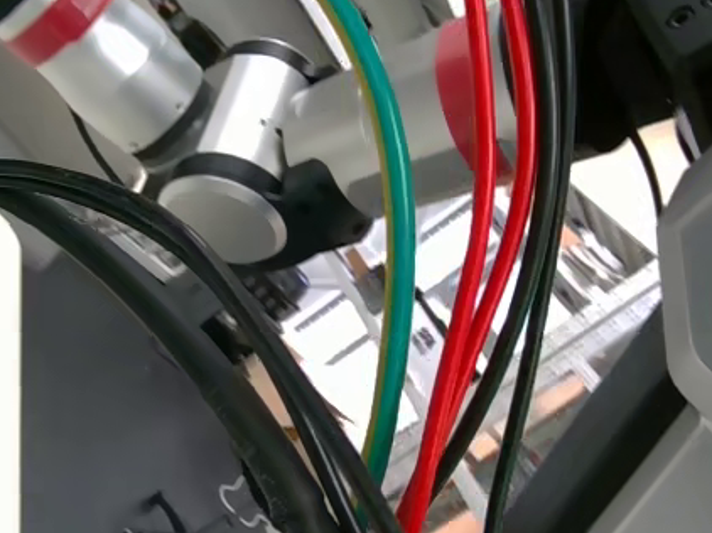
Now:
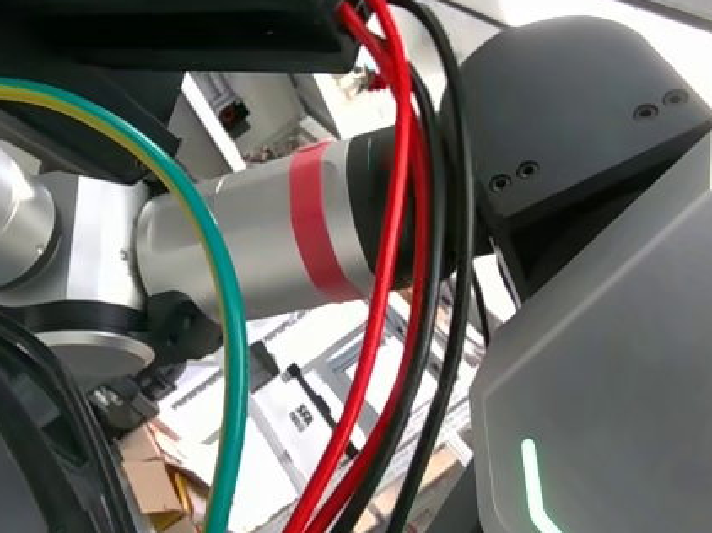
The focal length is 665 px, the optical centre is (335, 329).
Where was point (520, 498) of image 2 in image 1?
out of view
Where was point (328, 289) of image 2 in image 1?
[473, 158]
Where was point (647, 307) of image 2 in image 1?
out of view
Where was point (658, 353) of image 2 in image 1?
out of view
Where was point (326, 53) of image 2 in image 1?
moved
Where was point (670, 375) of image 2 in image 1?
out of view
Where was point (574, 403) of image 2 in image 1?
out of view
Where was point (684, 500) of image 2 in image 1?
out of view
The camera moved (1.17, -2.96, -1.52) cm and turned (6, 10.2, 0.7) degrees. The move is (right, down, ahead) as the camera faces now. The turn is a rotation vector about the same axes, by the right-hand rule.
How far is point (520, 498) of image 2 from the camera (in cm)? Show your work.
In image 1: out of view, so can't triangulate
Estimated depth ~ 18.4 cm
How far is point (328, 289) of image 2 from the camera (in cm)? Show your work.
In image 1: (473, 158)
Lens distortion: small
Without the rotation = (473, 158) rotated by (-6, -10.2, -0.7) degrees = (349, 232)
Disparity in y = 232 - 289 = -57 px
Pixels from centre = 232 - 329 = -97 px
Depth = (focal length * move down - pixels from centre * move ahead) / disparity = (665 * (-2.96) - (-97) * (-1.52)) / (-57) = (-1968.4 - 147.44) / (-57) = -2115.84 / (-57) = 37.1 cm
